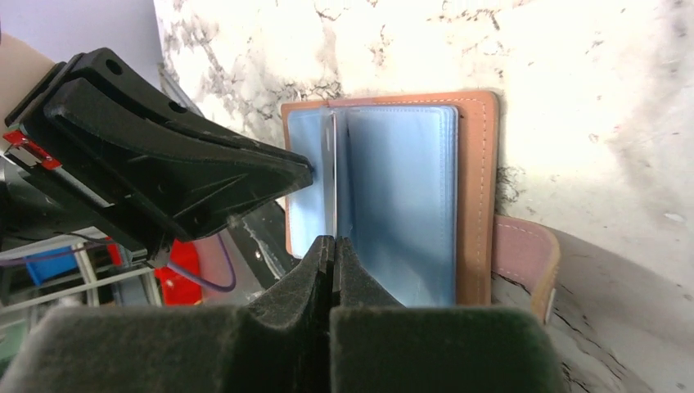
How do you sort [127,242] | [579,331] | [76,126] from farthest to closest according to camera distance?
1. [127,242]
2. [76,126]
3. [579,331]

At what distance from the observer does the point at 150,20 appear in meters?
0.592

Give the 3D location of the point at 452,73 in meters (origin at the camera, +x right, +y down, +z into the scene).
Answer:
(0.036, -0.043, 0.122)

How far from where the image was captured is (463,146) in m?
0.119

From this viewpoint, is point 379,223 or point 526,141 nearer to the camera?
point 526,141

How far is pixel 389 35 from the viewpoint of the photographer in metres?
0.143

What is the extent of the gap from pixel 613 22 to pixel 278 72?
19.4cm

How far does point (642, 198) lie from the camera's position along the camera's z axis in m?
0.085

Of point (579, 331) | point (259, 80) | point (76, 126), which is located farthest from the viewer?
point (259, 80)

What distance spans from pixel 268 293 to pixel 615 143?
0.093 meters

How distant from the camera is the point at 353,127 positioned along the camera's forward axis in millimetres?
165

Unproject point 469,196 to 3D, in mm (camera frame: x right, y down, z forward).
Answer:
(41, -1, 121)

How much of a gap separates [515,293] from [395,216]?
54 mm

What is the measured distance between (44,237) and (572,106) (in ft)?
0.829

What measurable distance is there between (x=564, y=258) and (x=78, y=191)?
19.8cm

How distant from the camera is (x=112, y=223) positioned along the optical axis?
0.176 metres

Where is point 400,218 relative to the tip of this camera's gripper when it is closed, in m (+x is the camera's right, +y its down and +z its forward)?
(0.027, -0.011, 0.000)

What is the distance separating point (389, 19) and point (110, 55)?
0.135 metres

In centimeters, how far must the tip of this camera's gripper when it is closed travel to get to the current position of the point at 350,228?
3.1

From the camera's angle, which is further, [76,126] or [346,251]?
[76,126]

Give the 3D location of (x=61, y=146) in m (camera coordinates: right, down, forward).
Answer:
(-0.120, -0.022, 0.147)

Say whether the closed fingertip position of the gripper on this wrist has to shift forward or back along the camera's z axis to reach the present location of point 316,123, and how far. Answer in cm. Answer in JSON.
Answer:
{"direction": "forward", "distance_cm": 4.1}

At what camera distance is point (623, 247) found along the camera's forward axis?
0.091m

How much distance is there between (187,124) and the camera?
0.183 metres

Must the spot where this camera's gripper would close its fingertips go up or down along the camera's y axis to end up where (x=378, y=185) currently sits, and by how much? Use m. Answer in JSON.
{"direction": "up", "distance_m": 0.025}

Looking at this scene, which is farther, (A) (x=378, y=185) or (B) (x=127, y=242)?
(B) (x=127, y=242)

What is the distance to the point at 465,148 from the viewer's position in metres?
0.119
